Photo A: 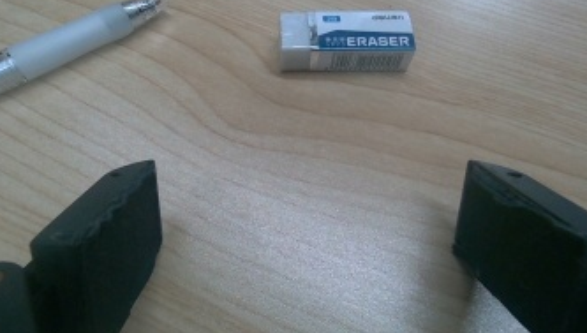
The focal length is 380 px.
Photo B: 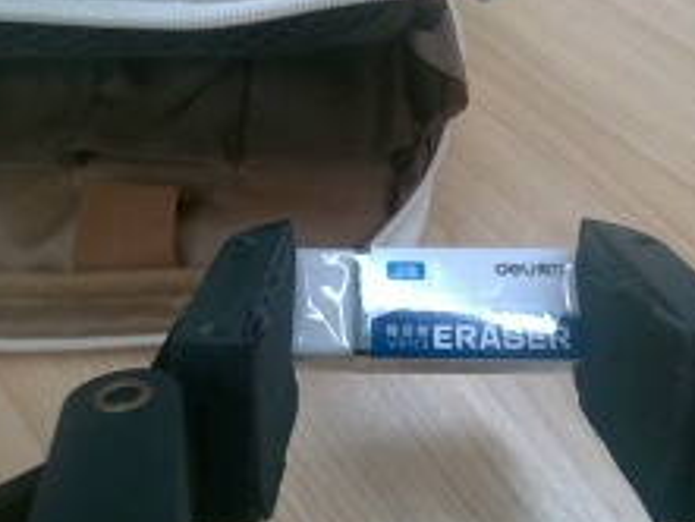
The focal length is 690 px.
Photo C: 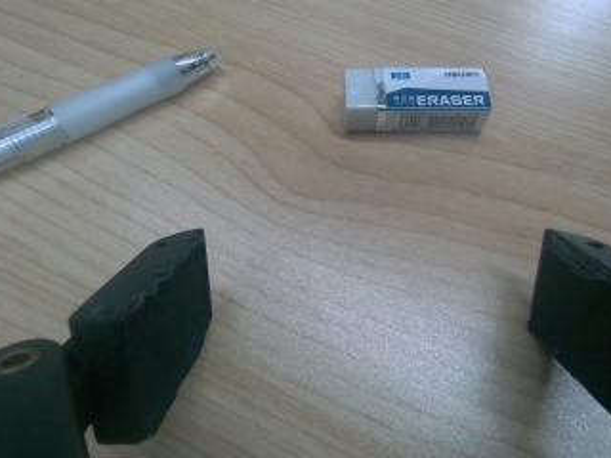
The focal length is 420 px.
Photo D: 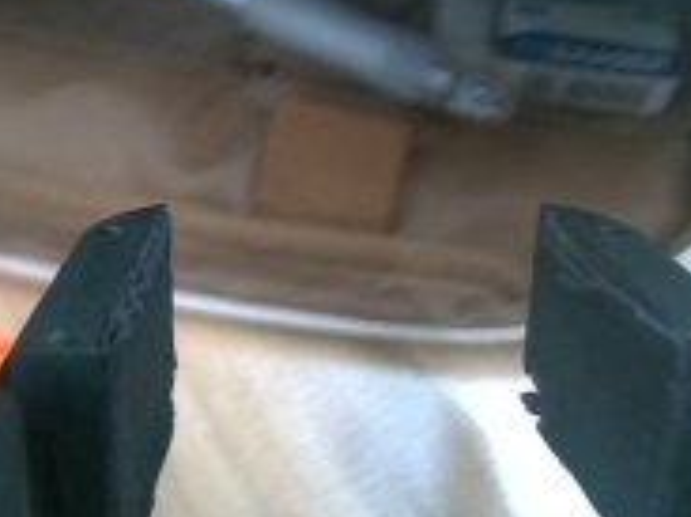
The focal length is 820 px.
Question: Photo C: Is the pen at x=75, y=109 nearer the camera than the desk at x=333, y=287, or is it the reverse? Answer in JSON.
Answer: {"value": "desk"}

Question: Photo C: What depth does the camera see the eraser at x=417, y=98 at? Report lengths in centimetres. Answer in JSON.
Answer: {"value_cm": 12}

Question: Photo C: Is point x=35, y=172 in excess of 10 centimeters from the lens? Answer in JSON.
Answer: {"value": true}

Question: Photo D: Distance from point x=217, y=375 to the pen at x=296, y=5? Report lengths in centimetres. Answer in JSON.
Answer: {"value_cm": 7}

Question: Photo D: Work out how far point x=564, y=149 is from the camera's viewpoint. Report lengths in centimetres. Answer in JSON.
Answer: {"value_cm": 16}

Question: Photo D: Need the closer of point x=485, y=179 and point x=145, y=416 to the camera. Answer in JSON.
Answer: {"value": "point x=145, y=416"}

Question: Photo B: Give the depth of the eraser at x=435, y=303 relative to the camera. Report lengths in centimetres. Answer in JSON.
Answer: {"value_cm": 9}

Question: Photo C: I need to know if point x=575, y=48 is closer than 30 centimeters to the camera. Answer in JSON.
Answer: {"value": true}

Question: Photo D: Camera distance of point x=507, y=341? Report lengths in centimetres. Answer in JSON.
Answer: {"value_cm": 14}

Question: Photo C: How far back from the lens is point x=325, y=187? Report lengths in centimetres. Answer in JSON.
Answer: {"value_cm": 12}

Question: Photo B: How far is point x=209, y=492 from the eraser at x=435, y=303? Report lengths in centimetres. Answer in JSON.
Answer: {"value_cm": 3}

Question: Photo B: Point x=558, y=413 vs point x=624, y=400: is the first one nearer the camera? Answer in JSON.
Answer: {"value": false}

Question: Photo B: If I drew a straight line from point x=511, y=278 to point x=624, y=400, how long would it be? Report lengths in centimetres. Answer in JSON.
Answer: {"value_cm": 2}

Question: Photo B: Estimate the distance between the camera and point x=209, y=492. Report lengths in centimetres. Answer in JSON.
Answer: {"value_cm": 7}

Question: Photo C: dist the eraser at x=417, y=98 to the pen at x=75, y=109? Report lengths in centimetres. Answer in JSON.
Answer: {"value_cm": 10}

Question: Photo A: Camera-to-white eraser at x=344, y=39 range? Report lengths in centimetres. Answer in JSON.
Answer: {"value_cm": 12}

